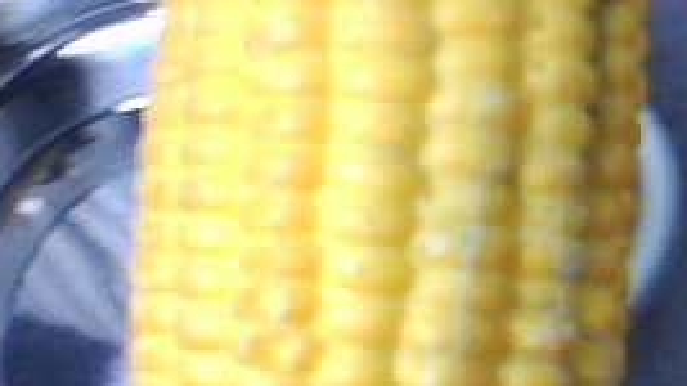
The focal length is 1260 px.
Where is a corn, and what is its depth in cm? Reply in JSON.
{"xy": [387, 189], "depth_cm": 9.4}
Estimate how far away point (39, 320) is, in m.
0.415
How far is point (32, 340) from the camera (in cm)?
41.2
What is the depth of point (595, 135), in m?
0.099
